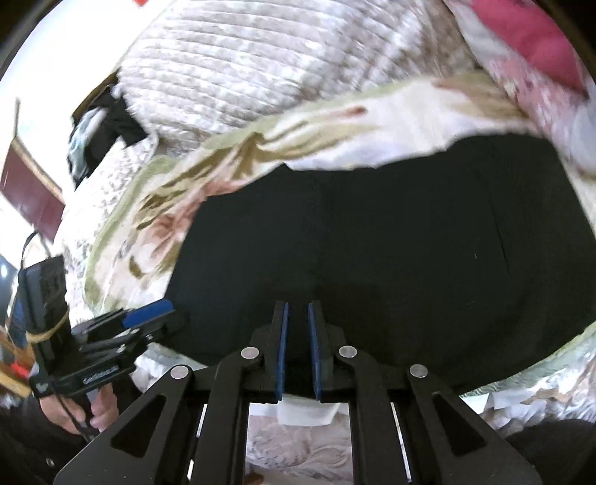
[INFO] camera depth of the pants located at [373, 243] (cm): 15
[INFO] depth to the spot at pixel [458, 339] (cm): 9
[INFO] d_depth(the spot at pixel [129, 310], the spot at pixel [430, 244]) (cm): 6
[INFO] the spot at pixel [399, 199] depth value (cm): 16
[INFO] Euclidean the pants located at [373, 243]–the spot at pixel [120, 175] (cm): 66
